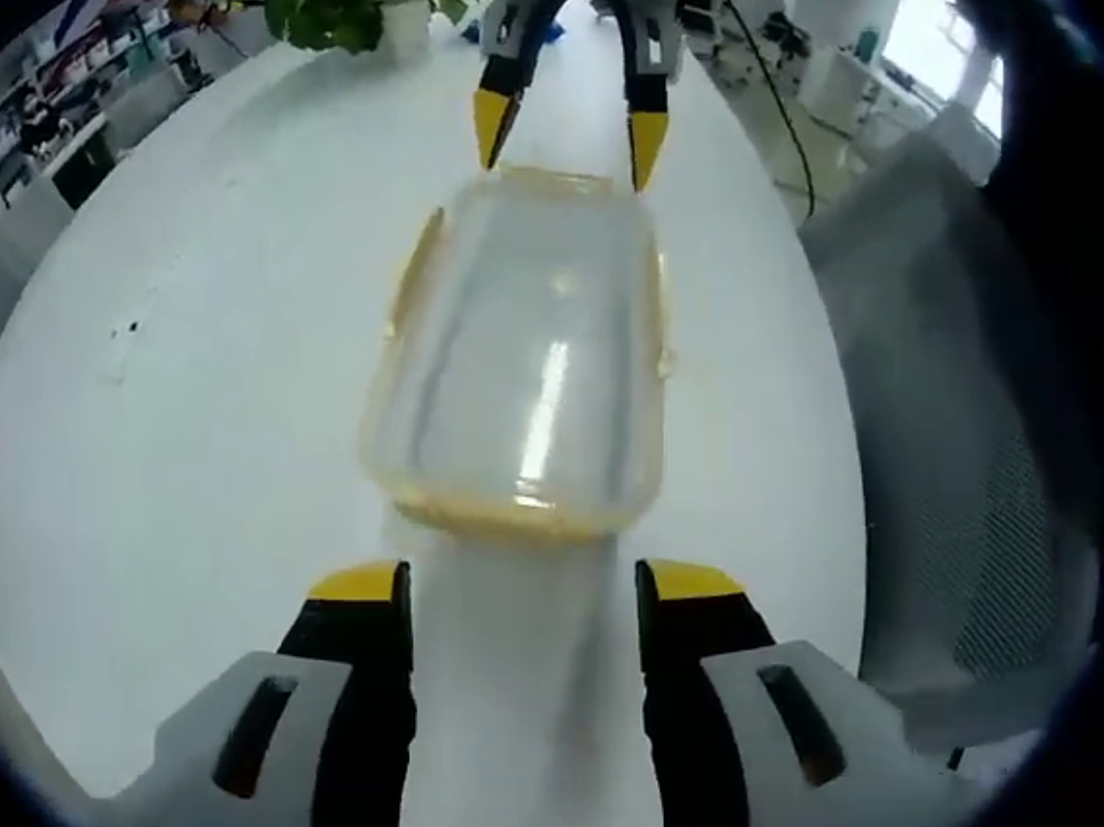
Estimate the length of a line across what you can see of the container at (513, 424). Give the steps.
Physical size ≈ 16.9 cm
Edges: (387, 346), (666, 361)
Size in the image = √((666 - 387)² + (361 - 346)²) = 279 px
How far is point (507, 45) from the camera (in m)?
0.175
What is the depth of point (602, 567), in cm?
18.1
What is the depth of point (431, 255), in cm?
27.9
